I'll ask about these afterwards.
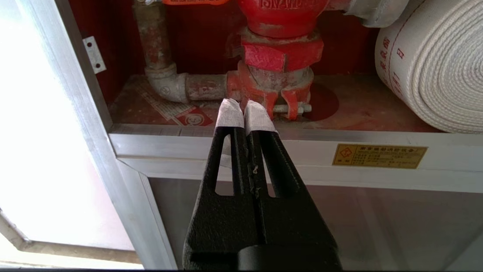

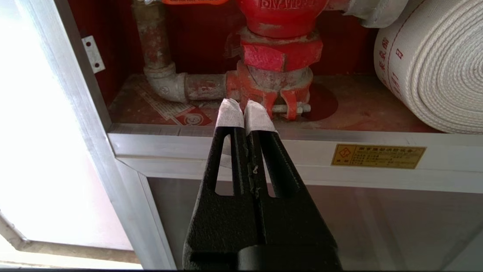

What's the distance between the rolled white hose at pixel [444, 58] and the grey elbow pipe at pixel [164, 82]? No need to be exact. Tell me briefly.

Straight line: 31cm.

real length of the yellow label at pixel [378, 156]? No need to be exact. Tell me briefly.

Somewhere around 9cm.

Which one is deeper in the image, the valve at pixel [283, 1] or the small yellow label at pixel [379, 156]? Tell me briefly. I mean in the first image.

My answer is the small yellow label.

